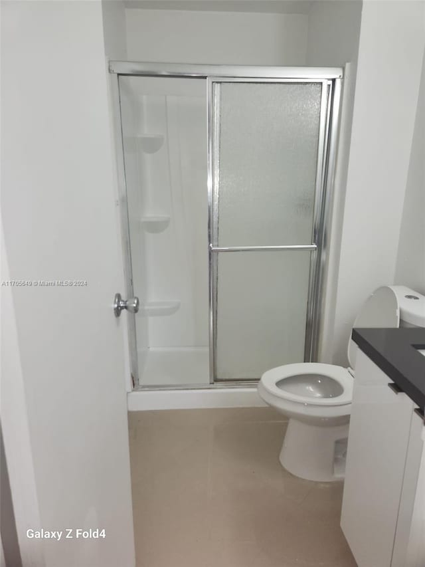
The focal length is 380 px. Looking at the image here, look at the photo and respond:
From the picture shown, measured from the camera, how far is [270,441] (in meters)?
2.04

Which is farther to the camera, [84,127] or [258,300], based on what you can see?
[258,300]

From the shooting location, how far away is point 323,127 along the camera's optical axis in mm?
2033

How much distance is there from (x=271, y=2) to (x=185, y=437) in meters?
2.56

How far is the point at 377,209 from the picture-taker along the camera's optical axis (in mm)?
1995

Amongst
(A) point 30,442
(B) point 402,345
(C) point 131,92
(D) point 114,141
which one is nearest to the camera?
(A) point 30,442

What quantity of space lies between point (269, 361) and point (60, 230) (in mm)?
1934

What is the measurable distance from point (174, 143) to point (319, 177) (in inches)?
42.8

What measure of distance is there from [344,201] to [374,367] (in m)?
1.18

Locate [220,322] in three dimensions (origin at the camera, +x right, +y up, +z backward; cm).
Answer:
(5, -24, -235)

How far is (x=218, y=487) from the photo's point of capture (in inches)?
68.3

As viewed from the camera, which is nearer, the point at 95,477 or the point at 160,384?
the point at 95,477

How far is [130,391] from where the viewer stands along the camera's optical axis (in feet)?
7.55

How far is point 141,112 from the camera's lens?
2.57 m

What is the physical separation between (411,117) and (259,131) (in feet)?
2.47

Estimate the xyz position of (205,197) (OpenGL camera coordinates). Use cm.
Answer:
(-5, 63, -275)

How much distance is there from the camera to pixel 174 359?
2.79 metres

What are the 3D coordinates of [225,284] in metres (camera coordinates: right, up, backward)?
(0.08, -0.01, -2.29)

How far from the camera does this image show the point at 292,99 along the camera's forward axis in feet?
6.57

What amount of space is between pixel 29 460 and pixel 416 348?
3.19ft

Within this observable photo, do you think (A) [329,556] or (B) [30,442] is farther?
(A) [329,556]

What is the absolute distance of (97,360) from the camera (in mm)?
950

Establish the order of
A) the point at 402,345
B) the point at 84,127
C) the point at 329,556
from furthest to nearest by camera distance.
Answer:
1. the point at 329,556
2. the point at 402,345
3. the point at 84,127
